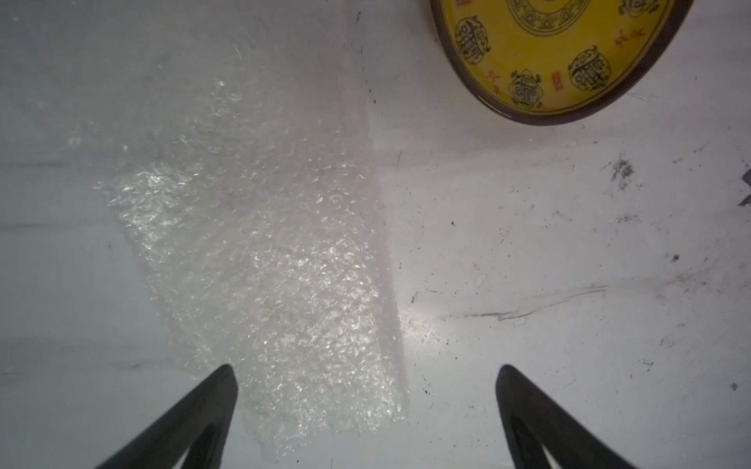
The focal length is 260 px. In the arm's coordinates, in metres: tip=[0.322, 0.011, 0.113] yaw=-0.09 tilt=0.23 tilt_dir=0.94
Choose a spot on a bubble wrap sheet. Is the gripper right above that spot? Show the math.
Bubble wrap sheet: pixel (220, 131)
Going straight down, the gripper lands at: (355, 269)
Gap right in the picture ≈ -0.076 m
Gap up in the picture ≈ 0.087 m
Picture right, in the arm's axes = (cos(yaw), sin(yaw)) = (cos(-0.09), sin(-0.09)) = (0.996, -0.090)
Picture up, in the arm's axes = (-sin(yaw), cos(yaw)) = (0.090, 0.996)
Move = gap right × picture right + gap up × picture up = -0.076 × (0.996, -0.090) + 0.087 × (0.090, 0.996) = (-0.068, 0.093) m
New position = tip + move = (0.322, 0.011) + (-0.068, 0.093) = (0.254, 0.104) m
Distance to move = √((-0.068)² + 0.093²) = 0.115 m
Lined up (within 0.02 m)? 0.115 ≥ 0.02, so no
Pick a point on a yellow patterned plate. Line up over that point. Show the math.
Yellow patterned plate: pixel (546, 59)
Going straight down, the gripper lands at: (355, 269)
Gap right in the picture ≈ 0.110 m
Gap up in the picture ≈ 0.121 m
Picture right, in the arm's axes = (cos(yaw), sin(yaw)) = (cos(-0.09), sin(-0.09)) = (0.996, -0.090)
Picture up, in the arm's axes = (-sin(yaw), cos(yaw)) = (0.090, 0.996)
Move = gap right × picture right + gap up × picture up = 0.110 × (0.996, -0.090) + 0.121 × (0.090, 0.996) = (0.120, 0.111) m
New position = tip + move = (0.322, 0.011) + (0.120, 0.111) = (0.442, 0.122) m
Distance to move = √(0.120² + 0.111²) = 0.163 m
Lined up already (within 0.02 m)? 0.163 ≥ 0.02, so no
